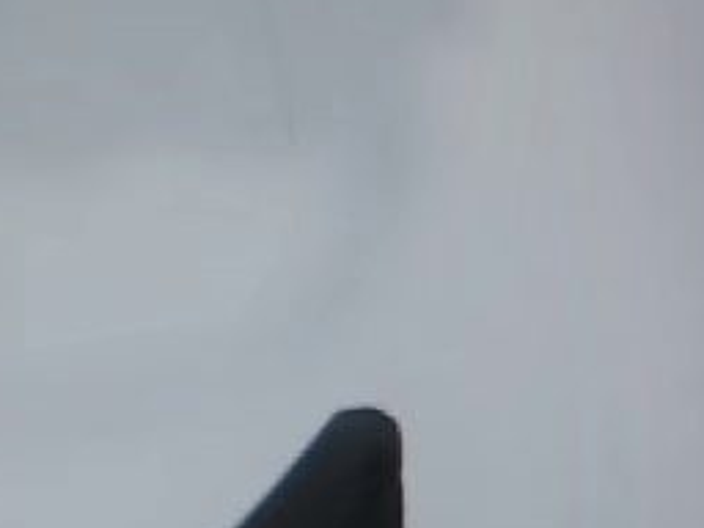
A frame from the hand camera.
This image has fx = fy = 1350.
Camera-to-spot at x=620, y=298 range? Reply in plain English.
It's roughly 0.274m from the lens.
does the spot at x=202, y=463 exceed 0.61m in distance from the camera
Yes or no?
no
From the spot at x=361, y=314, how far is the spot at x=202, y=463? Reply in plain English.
Looks like 0.044m.
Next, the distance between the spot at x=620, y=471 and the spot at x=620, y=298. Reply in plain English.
About 0.036m, straight-line.
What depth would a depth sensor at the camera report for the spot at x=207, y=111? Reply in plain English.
Its depth is about 0.275m.
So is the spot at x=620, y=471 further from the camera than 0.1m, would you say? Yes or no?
yes
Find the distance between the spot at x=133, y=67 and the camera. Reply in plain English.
Roughly 0.274m.
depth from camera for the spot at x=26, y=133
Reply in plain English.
The camera is 0.279m from the spot at x=26, y=133.
